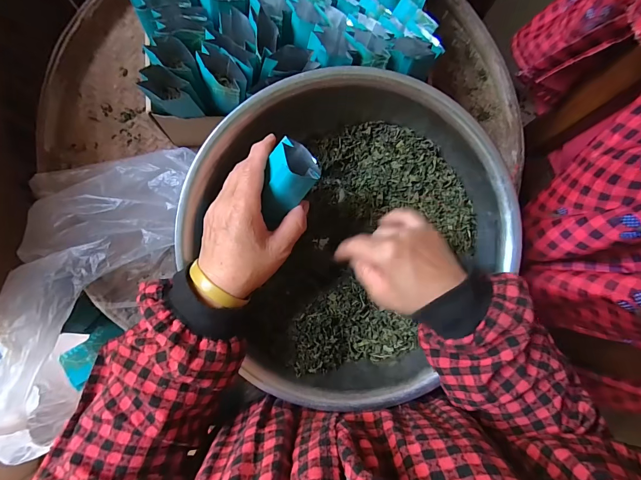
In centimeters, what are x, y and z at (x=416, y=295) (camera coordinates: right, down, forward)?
(8.4, 4.9, 28.7)

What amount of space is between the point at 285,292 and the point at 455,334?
187mm

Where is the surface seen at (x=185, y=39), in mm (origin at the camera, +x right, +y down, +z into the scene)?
(-133, -198, 324)

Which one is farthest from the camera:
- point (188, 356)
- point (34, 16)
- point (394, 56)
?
point (34, 16)

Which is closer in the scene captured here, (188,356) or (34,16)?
(188,356)

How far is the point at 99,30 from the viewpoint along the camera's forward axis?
0.445 meters

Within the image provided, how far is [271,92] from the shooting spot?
316 millimetres

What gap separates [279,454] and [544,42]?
62.5 cm

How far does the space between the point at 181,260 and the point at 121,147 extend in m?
0.222

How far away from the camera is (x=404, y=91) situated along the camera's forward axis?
1.077 ft

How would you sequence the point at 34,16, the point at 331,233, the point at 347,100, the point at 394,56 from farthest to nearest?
the point at 34,16 > the point at 331,233 > the point at 347,100 > the point at 394,56

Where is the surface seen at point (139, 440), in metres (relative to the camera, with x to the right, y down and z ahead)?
(-0.155, 0.171, 0.280)

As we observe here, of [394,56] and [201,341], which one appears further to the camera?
[394,56]

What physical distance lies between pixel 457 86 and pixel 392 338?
0.368 m

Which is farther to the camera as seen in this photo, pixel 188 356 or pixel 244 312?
pixel 244 312

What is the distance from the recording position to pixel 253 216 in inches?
10.88

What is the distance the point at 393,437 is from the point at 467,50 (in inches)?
20.21

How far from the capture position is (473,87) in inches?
18.79

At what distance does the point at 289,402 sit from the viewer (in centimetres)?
33.1

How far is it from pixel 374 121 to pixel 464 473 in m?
0.334

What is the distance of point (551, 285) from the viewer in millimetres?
370

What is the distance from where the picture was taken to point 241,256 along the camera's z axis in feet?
0.914

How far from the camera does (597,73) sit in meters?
0.437
